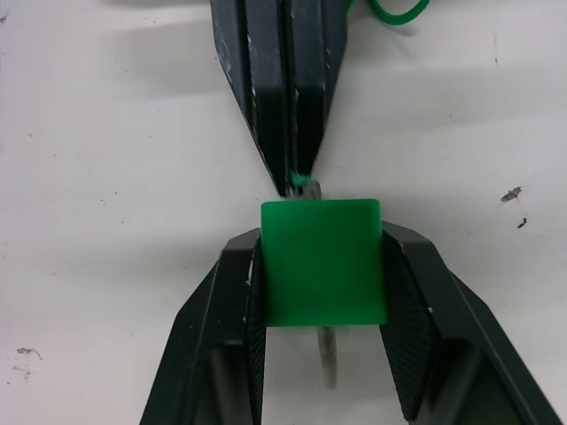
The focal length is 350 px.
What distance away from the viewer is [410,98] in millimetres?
115

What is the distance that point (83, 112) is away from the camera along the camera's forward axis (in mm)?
115

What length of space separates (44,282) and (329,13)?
0.11m

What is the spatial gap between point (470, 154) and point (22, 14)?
0.16m

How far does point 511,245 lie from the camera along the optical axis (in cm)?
10.8

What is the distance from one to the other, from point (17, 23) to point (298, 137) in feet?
0.37

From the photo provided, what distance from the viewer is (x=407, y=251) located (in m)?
0.07

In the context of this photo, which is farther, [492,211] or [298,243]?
[492,211]

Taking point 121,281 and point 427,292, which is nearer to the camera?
point 427,292

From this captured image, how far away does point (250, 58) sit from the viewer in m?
0.08

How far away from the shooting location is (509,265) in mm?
107

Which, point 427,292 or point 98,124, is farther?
point 98,124

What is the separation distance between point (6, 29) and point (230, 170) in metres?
0.10

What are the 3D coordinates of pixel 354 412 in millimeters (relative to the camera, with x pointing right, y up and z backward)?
(16, -48, -81)

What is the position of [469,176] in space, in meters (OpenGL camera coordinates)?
(0.060, 0.011, -0.112)

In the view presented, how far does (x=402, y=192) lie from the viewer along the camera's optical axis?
0.361 ft

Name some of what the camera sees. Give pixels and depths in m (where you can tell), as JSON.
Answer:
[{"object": "lace", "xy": [395, 19]}, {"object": "dark green block", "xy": [323, 262], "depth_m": 0.079}]

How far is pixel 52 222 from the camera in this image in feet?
0.36
